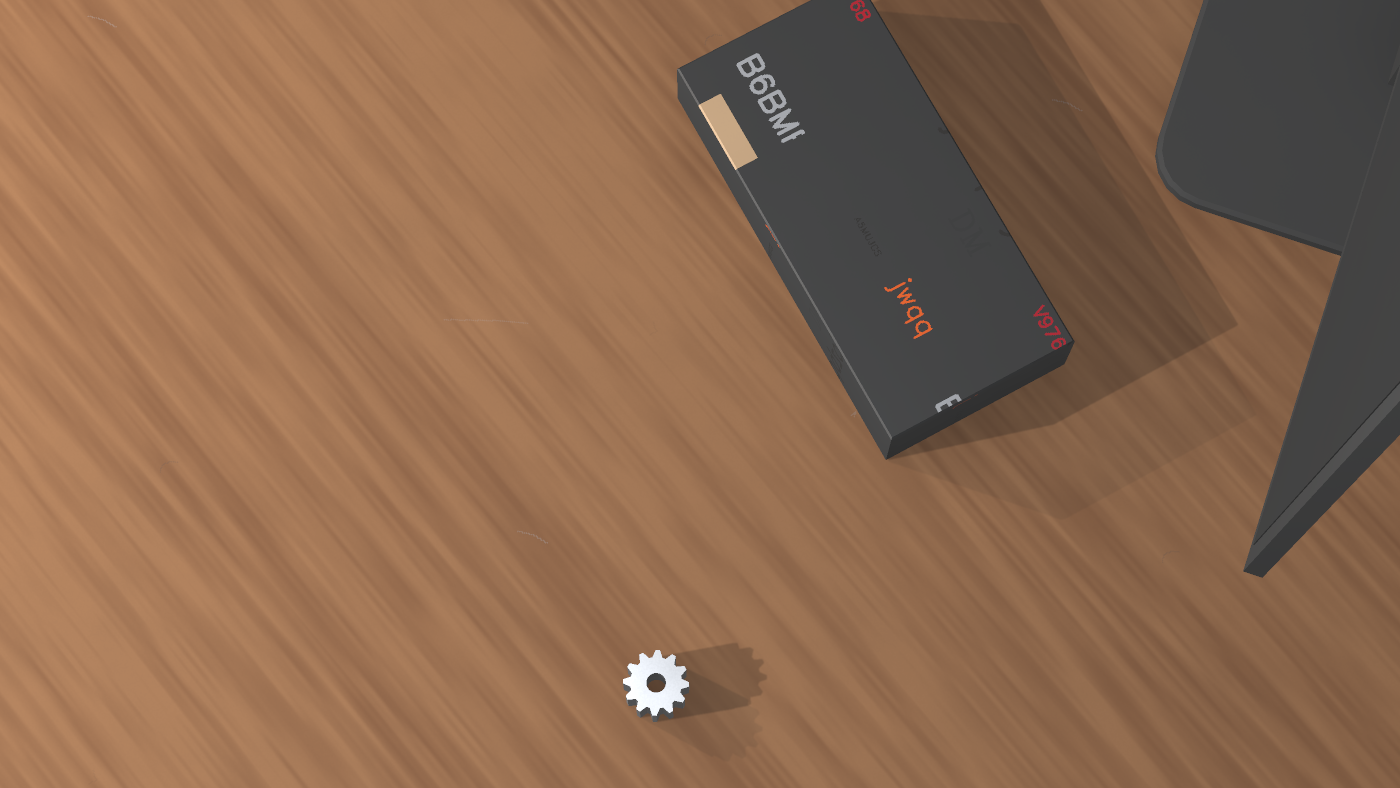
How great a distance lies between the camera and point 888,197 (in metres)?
1.352

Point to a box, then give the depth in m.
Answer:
(873, 219), 1.350 m

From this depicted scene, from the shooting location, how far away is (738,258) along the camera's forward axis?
4.553 ft

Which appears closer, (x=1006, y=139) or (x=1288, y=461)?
(x=1288, y=461)

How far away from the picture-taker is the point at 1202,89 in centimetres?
139.7

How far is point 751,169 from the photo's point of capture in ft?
4.447

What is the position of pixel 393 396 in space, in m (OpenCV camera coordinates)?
(-0.137, 0.001, 1.372)

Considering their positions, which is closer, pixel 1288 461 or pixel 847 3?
pixel 1288 461

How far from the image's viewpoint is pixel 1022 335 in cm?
133.7

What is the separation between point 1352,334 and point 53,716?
22.99 inches

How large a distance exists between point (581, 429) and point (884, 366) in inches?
5.51

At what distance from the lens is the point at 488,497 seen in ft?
4.464

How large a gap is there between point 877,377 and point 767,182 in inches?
3.95

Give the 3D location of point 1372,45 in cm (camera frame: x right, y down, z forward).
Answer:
(30.7, -15.9, 140.2)

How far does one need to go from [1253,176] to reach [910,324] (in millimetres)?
179

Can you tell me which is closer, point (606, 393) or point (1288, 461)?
point (1288, 461)

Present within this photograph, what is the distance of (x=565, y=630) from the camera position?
134.6cm

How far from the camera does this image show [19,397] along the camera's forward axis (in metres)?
1.371
